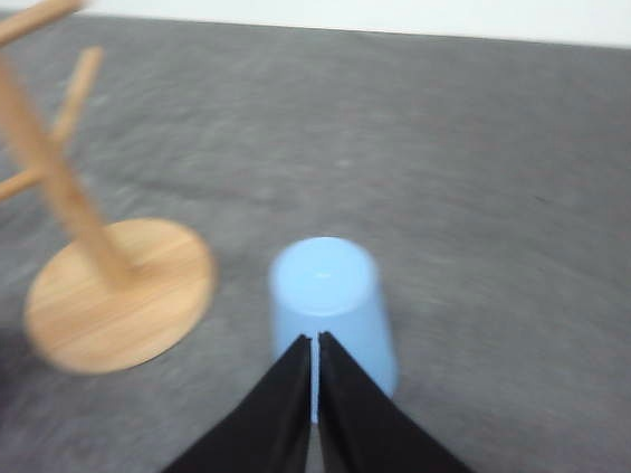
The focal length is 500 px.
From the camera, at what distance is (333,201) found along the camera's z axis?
18.75 inches

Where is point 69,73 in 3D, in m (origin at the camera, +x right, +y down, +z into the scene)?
(-0.332, -0.220, 0.682)

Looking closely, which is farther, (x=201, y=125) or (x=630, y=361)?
(x=201, y=125)

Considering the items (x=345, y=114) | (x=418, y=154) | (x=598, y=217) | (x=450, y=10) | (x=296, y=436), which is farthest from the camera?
(x=450, y=10)

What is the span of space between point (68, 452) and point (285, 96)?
0.429m

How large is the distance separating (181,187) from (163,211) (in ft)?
0.118

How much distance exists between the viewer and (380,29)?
0.701 meters

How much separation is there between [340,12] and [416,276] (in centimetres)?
45.2

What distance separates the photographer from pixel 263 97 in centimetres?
60.6

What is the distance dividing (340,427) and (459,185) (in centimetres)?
42.4

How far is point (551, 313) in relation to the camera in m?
0.379

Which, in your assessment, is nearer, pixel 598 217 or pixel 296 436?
pixel 296 436

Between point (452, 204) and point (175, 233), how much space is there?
0.251 m

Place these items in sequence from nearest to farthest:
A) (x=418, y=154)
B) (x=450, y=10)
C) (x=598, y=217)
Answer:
(x=598, y=217) < (x=418, y=154) < (x=450, y=10)

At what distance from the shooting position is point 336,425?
0.293 feet

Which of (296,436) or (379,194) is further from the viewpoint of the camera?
(379,194)

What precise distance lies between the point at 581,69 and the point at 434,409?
0.463 m

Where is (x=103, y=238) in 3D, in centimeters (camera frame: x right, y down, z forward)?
(-15.4, 0.2, 36.7)

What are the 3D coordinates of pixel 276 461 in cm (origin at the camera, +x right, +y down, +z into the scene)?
(-0.6, 3.2, 7.4)

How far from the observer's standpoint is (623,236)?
0.424 metres

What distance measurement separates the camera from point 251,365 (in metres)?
0.368

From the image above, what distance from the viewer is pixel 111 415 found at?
1.148 ft

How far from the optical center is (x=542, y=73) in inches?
23.43
